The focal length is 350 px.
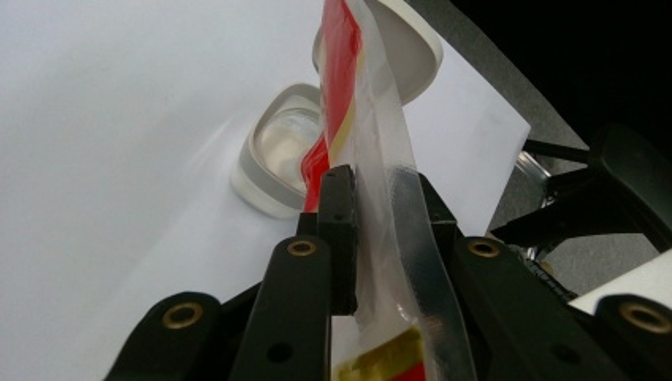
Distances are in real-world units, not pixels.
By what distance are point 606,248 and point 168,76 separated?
190.2 centimetres

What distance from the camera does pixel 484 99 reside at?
0.46 metres

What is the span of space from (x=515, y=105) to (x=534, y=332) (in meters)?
1.69

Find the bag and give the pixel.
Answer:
(373,159)

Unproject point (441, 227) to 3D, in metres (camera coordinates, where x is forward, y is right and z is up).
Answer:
(0.082, 0.025, -0.009)

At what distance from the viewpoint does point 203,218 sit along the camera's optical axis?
29.1 centimetres

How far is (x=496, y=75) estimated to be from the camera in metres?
1.44

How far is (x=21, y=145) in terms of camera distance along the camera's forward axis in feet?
0.82

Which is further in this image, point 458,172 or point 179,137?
point 458,172

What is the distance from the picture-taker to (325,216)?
86 millimetres

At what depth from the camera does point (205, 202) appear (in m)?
0.29

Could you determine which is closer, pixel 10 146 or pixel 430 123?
pixel 10 146

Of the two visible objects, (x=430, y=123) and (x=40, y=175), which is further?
(x=430, y=123)

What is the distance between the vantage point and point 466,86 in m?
0.45

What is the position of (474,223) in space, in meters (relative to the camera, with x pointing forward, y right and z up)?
(0.409, 0.165, -0.038)

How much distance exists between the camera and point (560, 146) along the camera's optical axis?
1.40 metres

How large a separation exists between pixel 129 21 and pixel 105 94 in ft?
0.24

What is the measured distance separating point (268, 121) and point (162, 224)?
0.12 m
